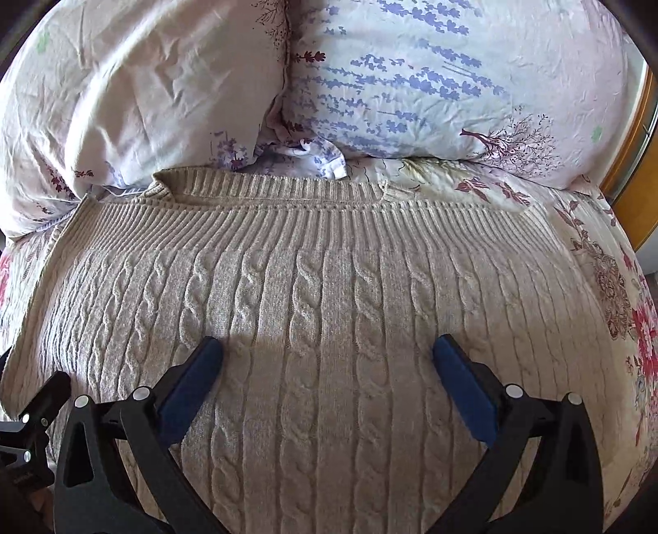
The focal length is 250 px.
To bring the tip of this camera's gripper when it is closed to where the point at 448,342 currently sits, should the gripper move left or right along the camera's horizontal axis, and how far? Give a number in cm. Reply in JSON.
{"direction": "right", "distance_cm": 4.6}

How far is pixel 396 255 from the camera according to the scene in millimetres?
125

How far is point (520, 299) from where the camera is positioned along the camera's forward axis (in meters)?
0.108

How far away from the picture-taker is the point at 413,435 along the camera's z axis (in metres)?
0.075

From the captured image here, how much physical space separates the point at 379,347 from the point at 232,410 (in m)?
0.063

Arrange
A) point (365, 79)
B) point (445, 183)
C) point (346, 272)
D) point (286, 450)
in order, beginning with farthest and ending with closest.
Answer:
point (445, 183)
point (365, 79)
point (346, 272)
point (286, 450)

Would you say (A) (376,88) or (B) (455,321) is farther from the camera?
(A) (376,88)

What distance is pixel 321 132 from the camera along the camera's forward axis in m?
0.182

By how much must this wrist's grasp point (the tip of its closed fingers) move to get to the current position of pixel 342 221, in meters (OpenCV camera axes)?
(0.007, -0.064, 0.021)

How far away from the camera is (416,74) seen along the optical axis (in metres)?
0.133

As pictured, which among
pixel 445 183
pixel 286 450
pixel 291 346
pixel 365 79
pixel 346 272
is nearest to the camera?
pixel 286 450

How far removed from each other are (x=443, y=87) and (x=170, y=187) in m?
0.218

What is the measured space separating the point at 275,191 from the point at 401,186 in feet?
0.315

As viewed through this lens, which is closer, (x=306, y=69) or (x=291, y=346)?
(x=291, y=346)

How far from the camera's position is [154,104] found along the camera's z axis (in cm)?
11.1

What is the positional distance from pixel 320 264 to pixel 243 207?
0.261 feet

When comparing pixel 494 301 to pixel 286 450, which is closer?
pixel 286 450

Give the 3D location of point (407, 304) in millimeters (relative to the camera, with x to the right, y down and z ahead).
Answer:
(35, 16, 108)

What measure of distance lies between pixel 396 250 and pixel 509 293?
6.9 centimetres

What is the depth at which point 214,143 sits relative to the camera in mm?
151

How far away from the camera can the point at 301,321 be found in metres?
0.102

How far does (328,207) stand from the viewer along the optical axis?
164 mm

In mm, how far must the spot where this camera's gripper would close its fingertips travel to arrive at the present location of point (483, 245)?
106

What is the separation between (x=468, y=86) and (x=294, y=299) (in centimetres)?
18.8

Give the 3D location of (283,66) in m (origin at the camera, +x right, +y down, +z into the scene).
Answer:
(-0.034, -0.151, 0.145)

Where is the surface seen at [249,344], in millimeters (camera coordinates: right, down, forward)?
(-32, 31, 95)

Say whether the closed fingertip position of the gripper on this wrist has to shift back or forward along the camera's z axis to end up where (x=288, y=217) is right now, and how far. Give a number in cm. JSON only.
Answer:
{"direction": "forward", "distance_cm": 2.3}
